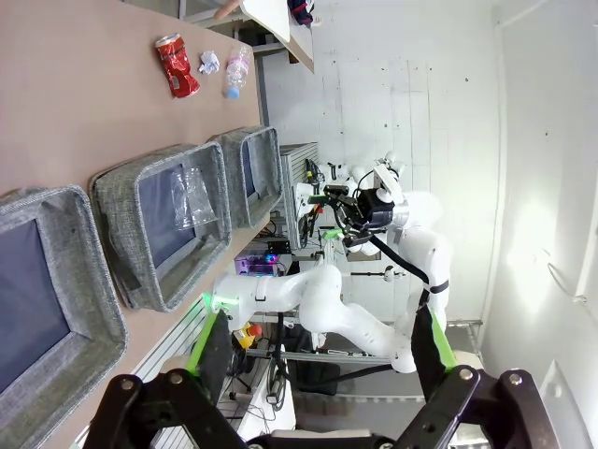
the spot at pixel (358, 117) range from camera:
3489 mm
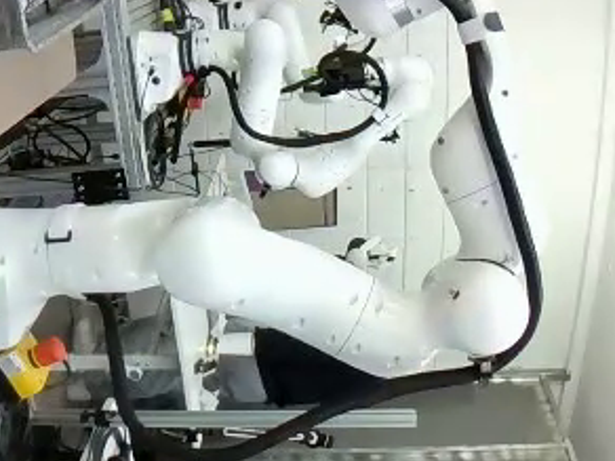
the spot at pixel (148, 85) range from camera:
1971 mm
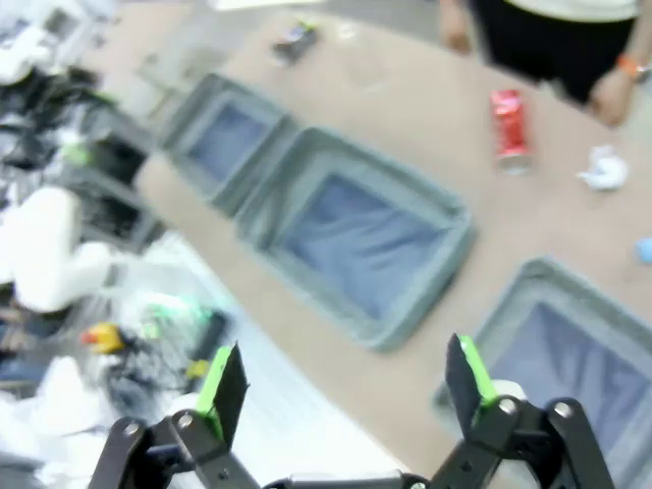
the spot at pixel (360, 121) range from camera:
622 mm
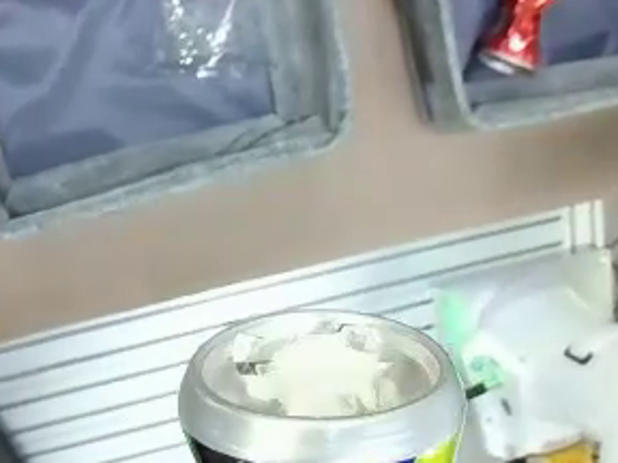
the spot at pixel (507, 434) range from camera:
860 mm
